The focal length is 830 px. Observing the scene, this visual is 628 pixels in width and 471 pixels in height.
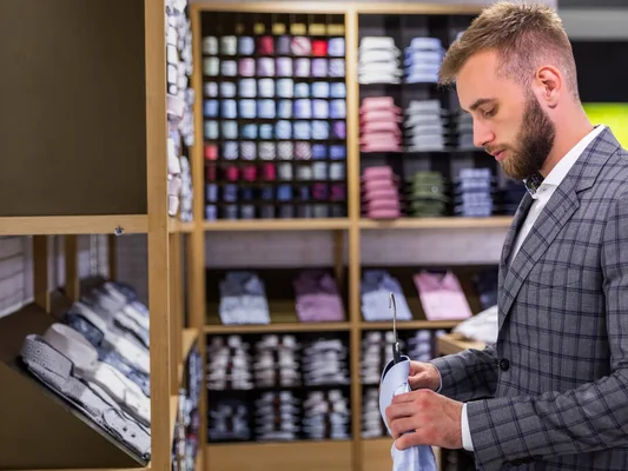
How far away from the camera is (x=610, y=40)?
6.30 m

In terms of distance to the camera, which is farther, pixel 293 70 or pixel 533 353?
pixel 293 70

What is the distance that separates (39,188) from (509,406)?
1376 mm

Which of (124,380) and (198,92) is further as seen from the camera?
(198,92)

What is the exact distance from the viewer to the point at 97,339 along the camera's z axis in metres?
3.09

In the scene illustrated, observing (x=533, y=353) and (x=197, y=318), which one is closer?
(x=533, y=353)

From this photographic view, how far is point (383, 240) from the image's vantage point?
605 cm

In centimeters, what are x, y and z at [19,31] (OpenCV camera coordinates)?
(-78, -54, 222)

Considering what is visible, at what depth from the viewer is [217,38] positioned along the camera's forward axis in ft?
17.8

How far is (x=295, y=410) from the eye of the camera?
544cm

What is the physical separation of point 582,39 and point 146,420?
4958 mm

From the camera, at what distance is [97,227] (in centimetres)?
222

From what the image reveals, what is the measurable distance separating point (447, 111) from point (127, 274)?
253cm

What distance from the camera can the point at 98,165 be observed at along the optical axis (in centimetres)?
223

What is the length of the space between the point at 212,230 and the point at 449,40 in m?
2.05

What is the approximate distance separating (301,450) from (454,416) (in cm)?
398

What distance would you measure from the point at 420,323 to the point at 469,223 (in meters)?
0.72

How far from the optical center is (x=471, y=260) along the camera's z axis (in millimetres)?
6100

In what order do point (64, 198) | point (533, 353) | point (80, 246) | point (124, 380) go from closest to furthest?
point (533, 353), point (64, 198), point (124, 380), point (80, 246)

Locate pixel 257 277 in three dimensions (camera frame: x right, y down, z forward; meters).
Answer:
(-0.38, 0.28, 5.68)

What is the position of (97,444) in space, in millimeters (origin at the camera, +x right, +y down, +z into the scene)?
(-587, 566, 2265)

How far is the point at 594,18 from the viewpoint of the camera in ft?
20.9

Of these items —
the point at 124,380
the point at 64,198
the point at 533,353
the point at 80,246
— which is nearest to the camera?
the point at 533,353
